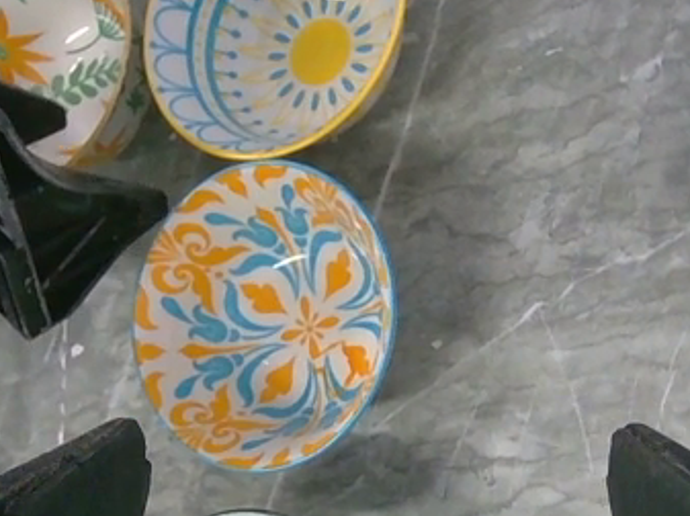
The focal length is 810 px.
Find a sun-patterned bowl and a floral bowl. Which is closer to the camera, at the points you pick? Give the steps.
Sun-patterned bowl: at (265, 293), depth ≈ 36.0 cm
Floral bowl: at (44, 23), depth ≈ 41.2 cm
Compare the depths: 36.0 < 41.2
Answer: sun-patterned bowl
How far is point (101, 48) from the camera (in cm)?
41.4
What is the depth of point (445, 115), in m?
0.345
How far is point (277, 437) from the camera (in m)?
0.325
